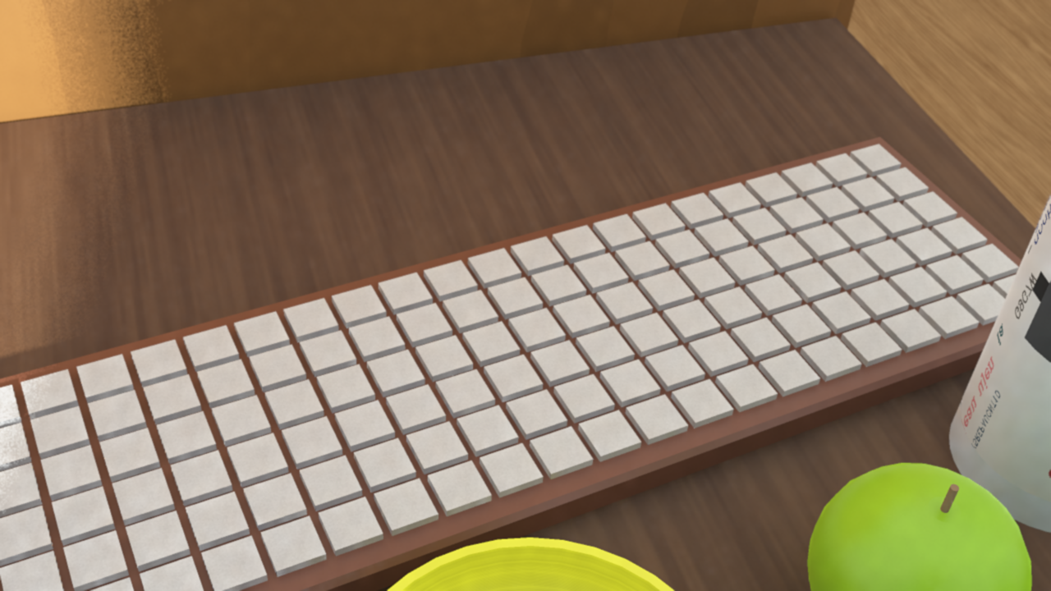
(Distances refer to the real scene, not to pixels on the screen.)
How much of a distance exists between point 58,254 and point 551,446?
228 millimetres

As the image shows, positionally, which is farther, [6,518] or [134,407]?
[134,407]

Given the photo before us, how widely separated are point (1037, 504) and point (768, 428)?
0.306 feet

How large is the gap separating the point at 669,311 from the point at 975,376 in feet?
0.370

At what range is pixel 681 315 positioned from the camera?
0.471m

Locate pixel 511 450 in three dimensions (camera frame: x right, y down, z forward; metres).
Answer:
(-0.005, 0.053, 0.418)

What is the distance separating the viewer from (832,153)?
1.836 ft

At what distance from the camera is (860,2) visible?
7.252 ft

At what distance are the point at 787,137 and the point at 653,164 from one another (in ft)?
0.236

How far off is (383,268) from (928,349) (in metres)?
0.218

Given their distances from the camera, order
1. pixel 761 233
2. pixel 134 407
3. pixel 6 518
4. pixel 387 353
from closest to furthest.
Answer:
1. pixel 6 518
2. pixel 134 407
3. pixel 387 353
4. pixel 761 233

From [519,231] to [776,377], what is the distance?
13.7cm

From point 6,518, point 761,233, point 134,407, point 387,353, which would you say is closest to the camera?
point 6,518

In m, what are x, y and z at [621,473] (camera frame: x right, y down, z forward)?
(0.033, 0.060, 0.417)

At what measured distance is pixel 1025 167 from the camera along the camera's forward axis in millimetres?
1863

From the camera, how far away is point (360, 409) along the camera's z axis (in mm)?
428

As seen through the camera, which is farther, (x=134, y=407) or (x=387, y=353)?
(x=387, y=353)

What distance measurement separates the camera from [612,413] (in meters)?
0.432

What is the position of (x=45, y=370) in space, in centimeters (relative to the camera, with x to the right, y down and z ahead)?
(-17.1, 2.7, 43.7)

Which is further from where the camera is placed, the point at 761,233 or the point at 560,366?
the point at 761,233

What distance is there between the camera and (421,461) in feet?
1.352

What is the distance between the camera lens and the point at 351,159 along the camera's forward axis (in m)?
0.561

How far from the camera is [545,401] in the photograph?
1.426 feet
